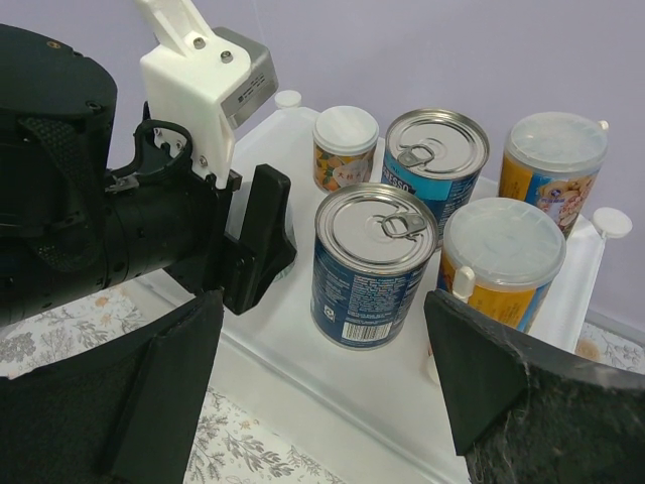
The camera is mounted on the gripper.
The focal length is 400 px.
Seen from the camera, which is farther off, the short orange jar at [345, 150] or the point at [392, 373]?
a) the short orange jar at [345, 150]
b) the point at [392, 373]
a)

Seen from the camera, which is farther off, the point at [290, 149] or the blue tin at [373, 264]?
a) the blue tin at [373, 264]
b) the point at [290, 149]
b)

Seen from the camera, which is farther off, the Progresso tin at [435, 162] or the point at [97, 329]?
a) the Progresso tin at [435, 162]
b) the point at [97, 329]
b)

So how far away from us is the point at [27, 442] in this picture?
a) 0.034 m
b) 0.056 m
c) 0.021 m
b)

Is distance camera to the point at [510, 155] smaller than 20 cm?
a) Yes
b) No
b)

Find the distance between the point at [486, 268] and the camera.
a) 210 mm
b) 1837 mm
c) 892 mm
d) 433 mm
a)

